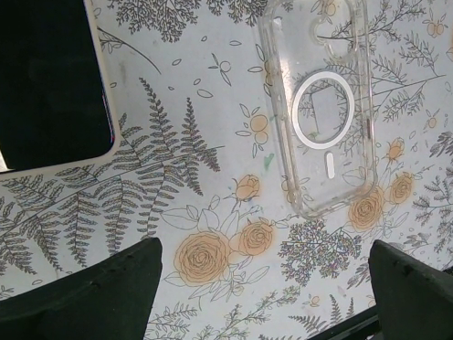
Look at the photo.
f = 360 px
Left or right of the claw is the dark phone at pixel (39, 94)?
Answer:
left
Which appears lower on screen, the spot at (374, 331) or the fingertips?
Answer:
the spot at (374, 331)
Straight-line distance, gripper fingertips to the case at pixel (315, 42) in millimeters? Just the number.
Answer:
158
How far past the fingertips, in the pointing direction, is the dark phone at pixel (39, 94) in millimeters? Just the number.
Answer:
62
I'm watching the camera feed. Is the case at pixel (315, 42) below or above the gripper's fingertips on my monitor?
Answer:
above
